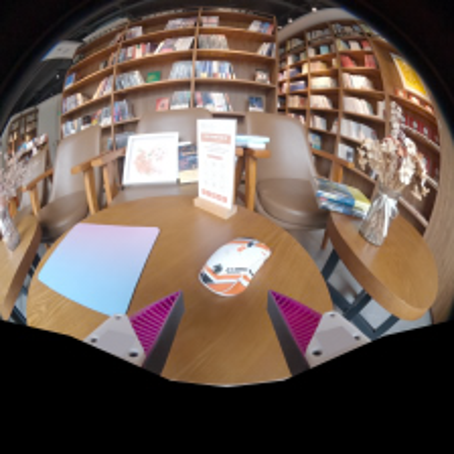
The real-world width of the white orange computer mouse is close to 6 centimetres.
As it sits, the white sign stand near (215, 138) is 20 centimetres tall.
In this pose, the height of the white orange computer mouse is 4 centimetres.
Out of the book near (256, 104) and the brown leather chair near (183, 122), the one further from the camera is the book.
